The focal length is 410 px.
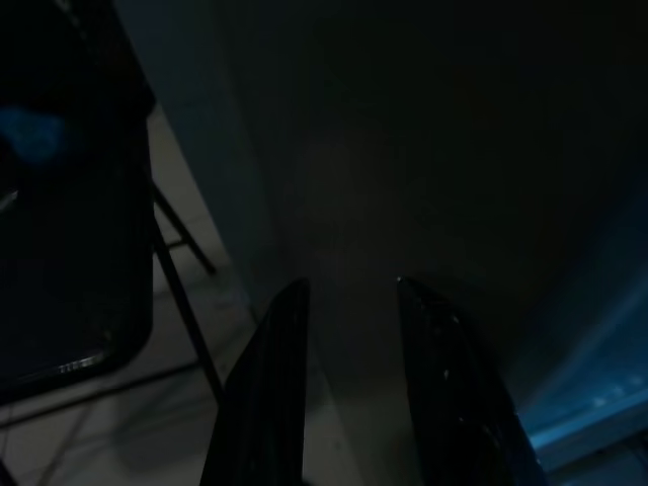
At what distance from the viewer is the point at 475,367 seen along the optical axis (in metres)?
0.073

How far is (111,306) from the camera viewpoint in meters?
0.606

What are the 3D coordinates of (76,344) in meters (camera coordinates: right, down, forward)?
(-0.345, 0.139, 0.567)

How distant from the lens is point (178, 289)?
77.2cm

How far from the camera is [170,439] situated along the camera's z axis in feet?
2.820

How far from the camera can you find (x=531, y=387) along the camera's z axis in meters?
0.104

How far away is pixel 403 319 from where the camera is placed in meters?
0.100

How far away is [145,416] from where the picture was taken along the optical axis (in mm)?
900

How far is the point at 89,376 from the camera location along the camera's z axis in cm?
55.1

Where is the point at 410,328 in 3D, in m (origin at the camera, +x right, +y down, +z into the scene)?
(0.020, 0.019, 0.094)

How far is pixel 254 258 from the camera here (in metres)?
0.870
